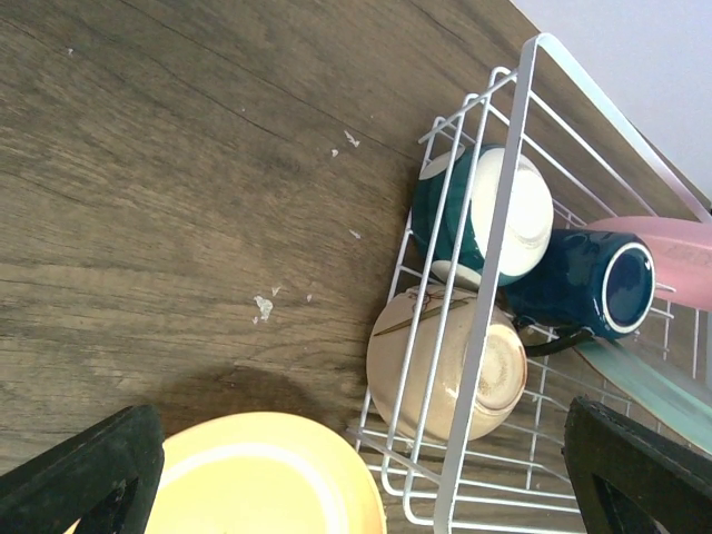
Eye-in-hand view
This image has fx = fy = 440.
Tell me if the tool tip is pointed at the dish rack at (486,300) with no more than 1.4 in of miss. no
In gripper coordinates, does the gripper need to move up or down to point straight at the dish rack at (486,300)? down
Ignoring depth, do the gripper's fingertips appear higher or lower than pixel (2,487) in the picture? higher
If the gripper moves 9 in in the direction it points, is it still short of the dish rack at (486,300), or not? no
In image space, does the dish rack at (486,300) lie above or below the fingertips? above
